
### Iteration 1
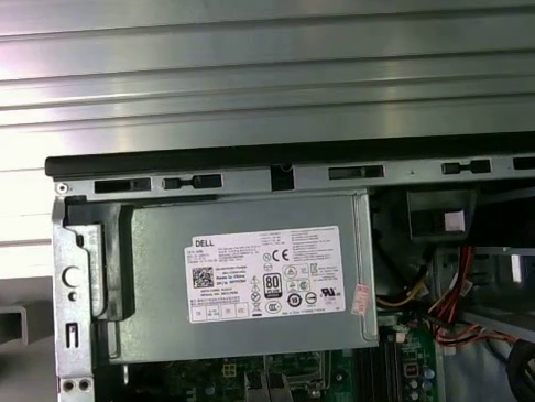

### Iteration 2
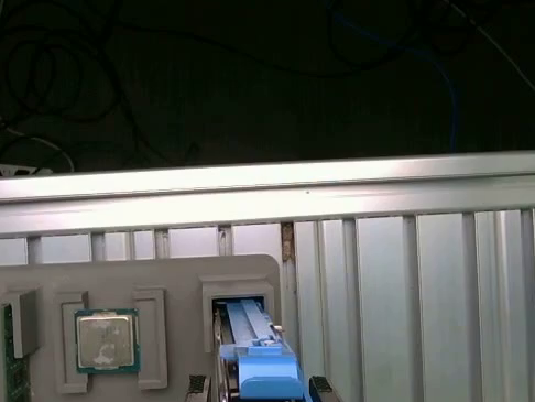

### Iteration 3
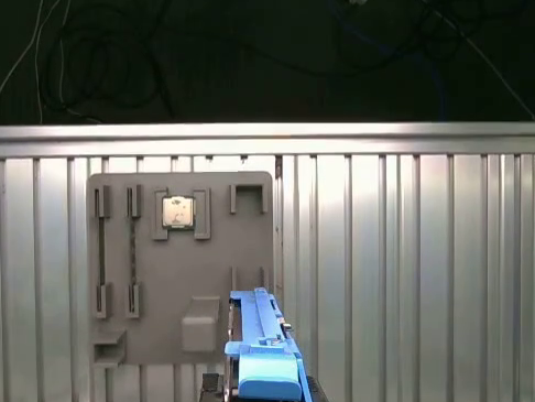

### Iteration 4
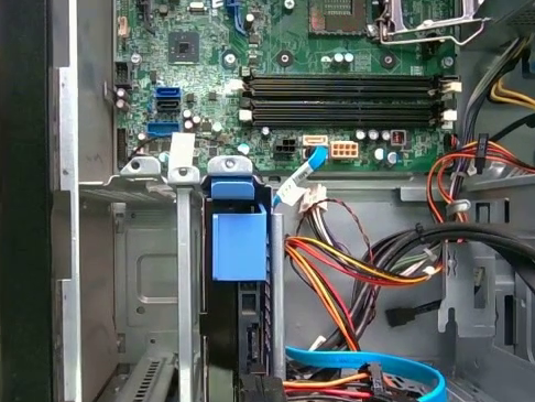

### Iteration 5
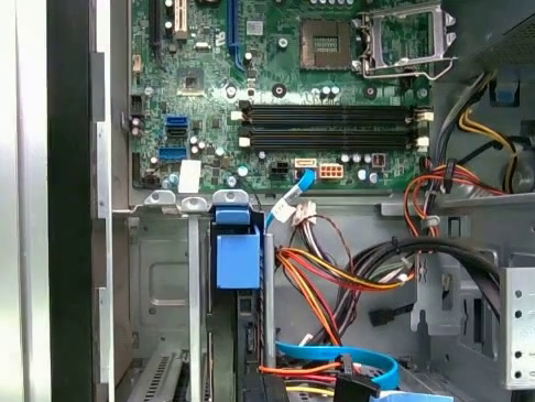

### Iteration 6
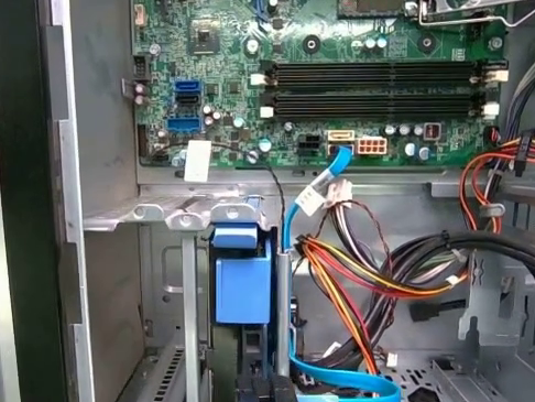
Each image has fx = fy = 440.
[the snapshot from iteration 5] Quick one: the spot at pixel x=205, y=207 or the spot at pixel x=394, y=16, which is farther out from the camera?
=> The spot at pixel x=394, y=16
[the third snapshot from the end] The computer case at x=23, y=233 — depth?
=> 5.7 inches
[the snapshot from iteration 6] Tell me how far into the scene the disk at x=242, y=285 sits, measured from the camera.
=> 6.6 inches
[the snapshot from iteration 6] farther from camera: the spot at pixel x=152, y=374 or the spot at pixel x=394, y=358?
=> The spot at pixel x=394, y=358
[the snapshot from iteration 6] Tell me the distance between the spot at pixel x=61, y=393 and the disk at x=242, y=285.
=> 3.2 inches
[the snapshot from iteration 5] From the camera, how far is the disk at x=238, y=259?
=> 8.3 inches
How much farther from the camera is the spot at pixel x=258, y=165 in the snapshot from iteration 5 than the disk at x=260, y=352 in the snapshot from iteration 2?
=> 8.9 inches
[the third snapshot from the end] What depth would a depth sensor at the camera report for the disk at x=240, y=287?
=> 6.8 inches
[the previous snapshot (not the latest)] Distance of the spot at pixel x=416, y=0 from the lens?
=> 14.8 inches
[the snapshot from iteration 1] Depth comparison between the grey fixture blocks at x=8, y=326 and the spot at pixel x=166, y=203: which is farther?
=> The grey fixture blocks at x=8, y=326
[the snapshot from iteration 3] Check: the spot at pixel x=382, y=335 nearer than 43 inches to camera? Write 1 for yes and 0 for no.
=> 1
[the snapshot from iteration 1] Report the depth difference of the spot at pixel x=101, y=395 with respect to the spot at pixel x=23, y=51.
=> -6.9 inches
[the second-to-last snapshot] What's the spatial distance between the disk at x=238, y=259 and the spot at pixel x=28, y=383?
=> 10.4 inches
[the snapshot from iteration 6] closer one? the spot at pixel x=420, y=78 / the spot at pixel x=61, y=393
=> The spot at pixel x=61, y=393
